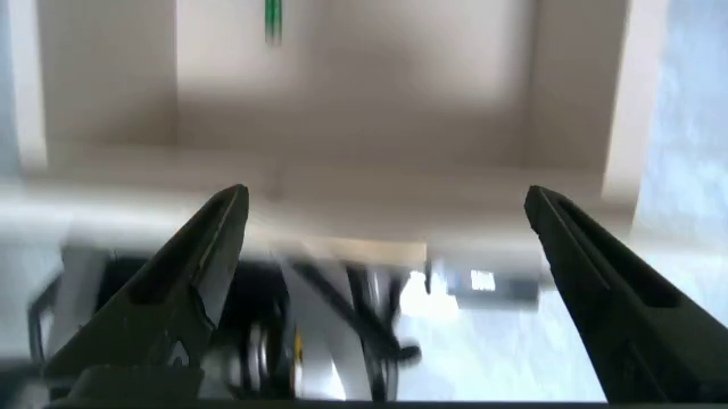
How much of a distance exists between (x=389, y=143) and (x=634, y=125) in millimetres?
199

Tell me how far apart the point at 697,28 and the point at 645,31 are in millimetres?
656

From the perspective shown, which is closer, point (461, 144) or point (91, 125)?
point (91, 125)

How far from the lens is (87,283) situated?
52.4cm

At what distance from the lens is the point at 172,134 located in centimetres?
36.0

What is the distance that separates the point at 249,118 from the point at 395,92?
0.148 metres

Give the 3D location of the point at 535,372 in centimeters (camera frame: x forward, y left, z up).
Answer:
(78.2, -37.0, -35.8)

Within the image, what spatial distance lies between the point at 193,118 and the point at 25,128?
6.10 inches

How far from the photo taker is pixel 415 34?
0.356 metres

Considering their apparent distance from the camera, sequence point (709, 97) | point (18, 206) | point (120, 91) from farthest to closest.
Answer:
point (709, 97) > point (120, 91) > point (18, 206)

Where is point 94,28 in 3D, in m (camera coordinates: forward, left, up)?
(0.255, 0.186, 0.123)

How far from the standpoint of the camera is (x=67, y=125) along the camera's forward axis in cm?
24.0

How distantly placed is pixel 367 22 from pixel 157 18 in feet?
0.622

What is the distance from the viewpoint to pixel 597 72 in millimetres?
249

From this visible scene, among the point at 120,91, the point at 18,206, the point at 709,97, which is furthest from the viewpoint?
the point at 709,97

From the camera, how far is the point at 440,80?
1.182ft

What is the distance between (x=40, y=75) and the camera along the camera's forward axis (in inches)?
8.67

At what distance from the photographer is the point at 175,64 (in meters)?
0.355

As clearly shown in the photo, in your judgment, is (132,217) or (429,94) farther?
(429,94)

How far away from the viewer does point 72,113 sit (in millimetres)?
243

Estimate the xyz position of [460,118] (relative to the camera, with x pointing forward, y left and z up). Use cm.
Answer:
(36.3, -9.7, 8.4)

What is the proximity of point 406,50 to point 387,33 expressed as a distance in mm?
25

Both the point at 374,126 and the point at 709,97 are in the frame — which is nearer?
the point at 374,126
